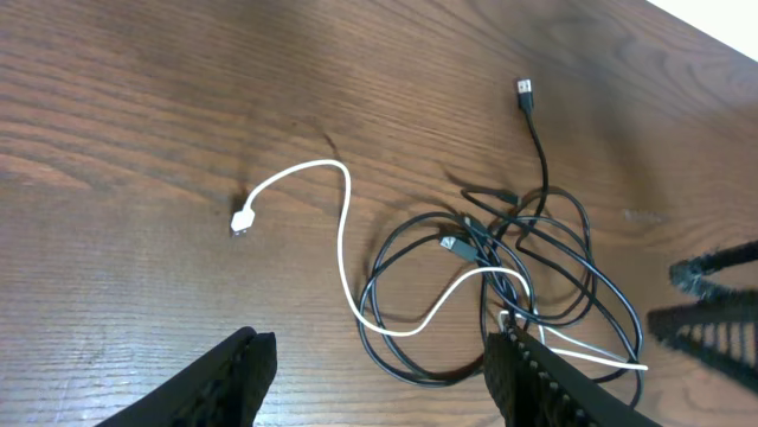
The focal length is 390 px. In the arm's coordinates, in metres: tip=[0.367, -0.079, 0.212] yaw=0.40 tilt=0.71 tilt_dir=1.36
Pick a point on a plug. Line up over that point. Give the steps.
Plug: pixel (243, 217)
Spot straight below the gripper: (251, 283)
Offset right in the picture ≈ -0.009 m
Offset up in the picture ≈ 0.050 m
Picture right, in the arm's axes = (cos(yaw), sin(yaw)) = (cos(0.40), sin(0.40)) = (0.921, 0.389)
Picture up, in the arm's axes = (-sin(yaw), cos(yaw)) = (-0.389, 0.921)
Move = offset right * picture right + offset up * picture up = -0.009 * (0.921, 0.389) + 0.050 * (-0.389, 0.921) = (-0.028, 0.043) m
Goal = tip + move = (0.367, -0.079) + (-0.028, 0.043) = (0.339, -0.036) m
Length of the move = sqrt((-0.028)^2 + 0.043^2) = 0.051 m
Already lined up (within 0.02 m)? 0.051 >= 0.02, so no
